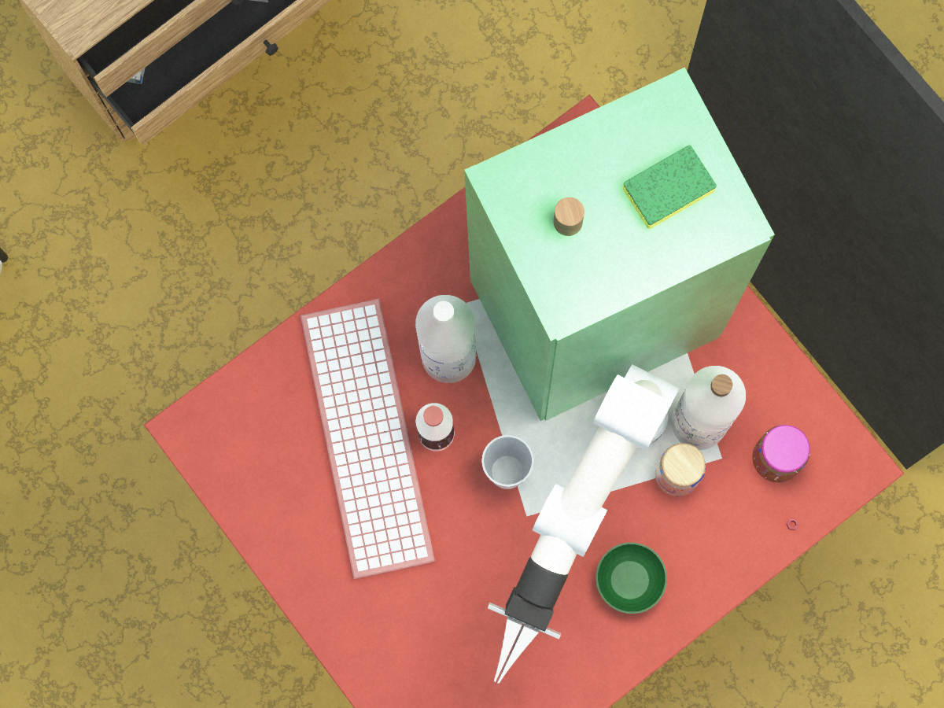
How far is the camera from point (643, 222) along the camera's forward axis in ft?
8.04

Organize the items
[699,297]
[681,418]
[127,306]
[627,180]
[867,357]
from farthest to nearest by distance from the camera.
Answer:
[127,306]
[867,357]
[681,418]
[699,297]
[627,180]

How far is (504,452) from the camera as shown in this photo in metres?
2.95

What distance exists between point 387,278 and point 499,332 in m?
0.21

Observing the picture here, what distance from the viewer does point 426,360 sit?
2899mm

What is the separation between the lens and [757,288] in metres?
3.99

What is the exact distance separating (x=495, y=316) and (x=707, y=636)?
120.4cm

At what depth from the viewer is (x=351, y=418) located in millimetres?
2980

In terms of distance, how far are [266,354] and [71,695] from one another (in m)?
1.18

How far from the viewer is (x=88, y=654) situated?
3852mm

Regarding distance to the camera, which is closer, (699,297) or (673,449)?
(699,297)

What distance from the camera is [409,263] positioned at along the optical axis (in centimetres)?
304.8

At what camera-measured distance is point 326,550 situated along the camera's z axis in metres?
2.95

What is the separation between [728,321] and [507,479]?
0.44 m

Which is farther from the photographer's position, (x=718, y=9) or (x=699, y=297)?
(x=718, y=9)

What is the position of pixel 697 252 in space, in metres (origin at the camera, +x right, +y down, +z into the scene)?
(0.294, -0.133, 2.441)

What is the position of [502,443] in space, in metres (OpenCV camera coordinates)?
(0.047, 0.138, 2.900)
